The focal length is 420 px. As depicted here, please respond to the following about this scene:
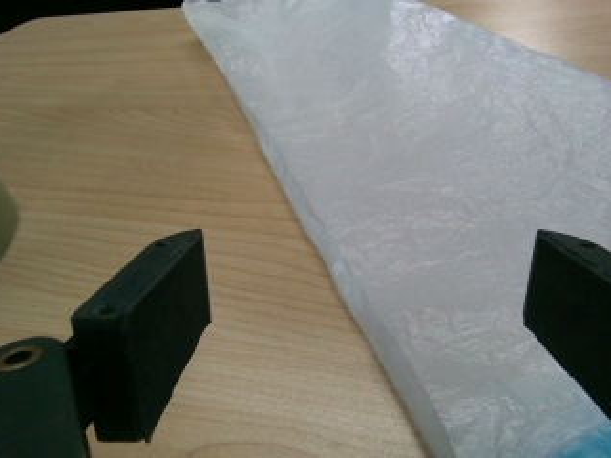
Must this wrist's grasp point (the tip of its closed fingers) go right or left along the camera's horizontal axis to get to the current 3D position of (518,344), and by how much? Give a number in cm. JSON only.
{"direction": "right", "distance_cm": 6.5}

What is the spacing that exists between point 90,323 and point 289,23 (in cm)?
44.2

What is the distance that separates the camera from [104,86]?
1.319ft

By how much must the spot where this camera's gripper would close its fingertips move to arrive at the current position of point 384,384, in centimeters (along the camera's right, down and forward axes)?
(1.4, 5.1, 4.0)

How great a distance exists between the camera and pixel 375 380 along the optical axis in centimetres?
15.3

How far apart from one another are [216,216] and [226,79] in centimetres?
18.1

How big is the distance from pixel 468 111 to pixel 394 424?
20.2 centimetres

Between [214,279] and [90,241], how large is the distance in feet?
0.290

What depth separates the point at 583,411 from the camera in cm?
13.0

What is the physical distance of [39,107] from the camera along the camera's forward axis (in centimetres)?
39.5

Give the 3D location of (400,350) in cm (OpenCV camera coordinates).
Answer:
(3.7, 4.7, 15.9)

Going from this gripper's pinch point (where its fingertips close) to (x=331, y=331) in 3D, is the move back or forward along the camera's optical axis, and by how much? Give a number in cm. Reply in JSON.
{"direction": "forward", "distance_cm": 5.9}

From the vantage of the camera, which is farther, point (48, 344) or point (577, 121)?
point (577, 121)

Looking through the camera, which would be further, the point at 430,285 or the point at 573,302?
the point at 430,285

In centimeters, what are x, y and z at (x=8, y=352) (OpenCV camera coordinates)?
(-4.4, 1.8, 6.4)

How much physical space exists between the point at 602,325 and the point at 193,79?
37.5 cm

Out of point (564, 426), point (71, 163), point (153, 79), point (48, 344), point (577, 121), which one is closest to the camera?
point (48, 344)

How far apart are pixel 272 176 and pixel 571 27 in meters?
0.279

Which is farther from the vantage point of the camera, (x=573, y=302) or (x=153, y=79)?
(x=153, y=79)

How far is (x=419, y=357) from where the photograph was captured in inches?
6.15

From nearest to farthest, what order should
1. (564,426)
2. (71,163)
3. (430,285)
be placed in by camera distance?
(564,426) < (430,285) < (71,163)

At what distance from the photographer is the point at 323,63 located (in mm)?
354

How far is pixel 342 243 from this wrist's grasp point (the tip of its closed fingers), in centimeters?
9.2

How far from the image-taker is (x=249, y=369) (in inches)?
6.51

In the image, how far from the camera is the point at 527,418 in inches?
5.24

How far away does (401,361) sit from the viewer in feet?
0.512

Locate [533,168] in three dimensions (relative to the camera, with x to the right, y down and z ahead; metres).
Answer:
(0.121, -0.032, 0.213)
